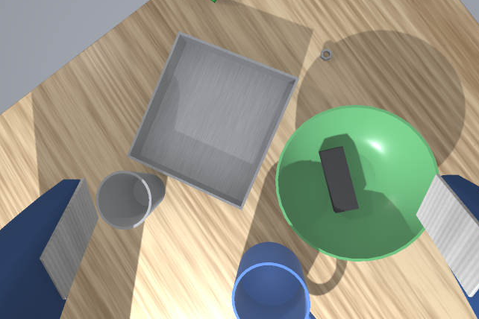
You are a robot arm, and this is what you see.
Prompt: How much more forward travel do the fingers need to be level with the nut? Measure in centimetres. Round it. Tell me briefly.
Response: 34 cm more.

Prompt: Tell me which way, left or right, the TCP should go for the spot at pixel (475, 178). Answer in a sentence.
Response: Pretty sure it's right.

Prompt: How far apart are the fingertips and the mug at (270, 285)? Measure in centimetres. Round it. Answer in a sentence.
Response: It measures 37 cm.

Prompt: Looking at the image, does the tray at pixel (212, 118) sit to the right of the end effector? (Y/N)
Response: N.

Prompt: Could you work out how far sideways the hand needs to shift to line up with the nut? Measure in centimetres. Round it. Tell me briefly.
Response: Maybe 13 cm right.

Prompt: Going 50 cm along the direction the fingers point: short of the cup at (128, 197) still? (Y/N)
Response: N.

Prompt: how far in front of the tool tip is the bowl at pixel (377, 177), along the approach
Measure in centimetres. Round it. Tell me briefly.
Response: 23 cm or so.

